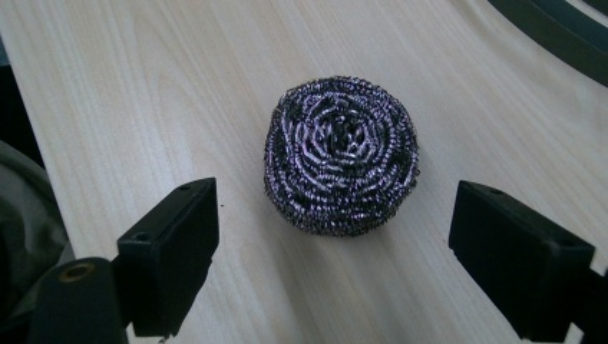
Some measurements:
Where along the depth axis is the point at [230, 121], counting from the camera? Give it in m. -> Looking through the camera, the point at [230, 121] is about 0.151 metres away.
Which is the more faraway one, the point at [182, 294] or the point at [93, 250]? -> Out of the point at [182, 294] and the point at [93, 250], the one further from the camera is the point at [93, 250].
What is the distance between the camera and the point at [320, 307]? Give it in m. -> Relative to the camera, the point at [320, 307] sits at a depth of 0.132 metres.
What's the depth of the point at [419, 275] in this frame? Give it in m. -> The z-distance from the camera to the point at [419, 275] is 0.133 metres.
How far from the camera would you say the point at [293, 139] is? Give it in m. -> From the look of it, the point at [293, 139] is 0.107 metres from the camera.
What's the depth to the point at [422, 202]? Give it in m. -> The camera sees the point at [422, 202] at a depth of 0.139 metres.
